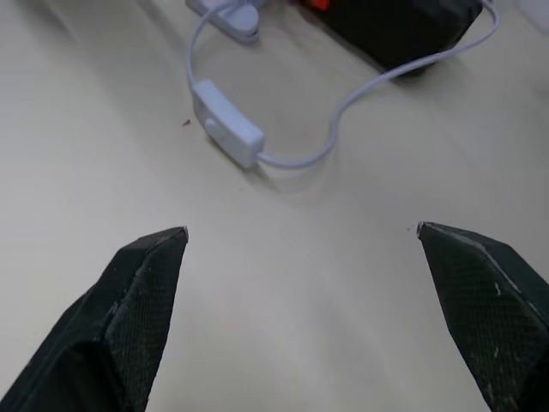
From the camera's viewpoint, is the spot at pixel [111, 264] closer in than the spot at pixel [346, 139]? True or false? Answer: true
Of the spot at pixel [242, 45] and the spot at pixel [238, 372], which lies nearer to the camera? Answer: the spot at pixel [238, 372]
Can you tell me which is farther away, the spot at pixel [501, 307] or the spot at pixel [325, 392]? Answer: the spot at pixel [325, 392]
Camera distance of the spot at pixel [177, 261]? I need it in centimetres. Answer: 9.6 cm
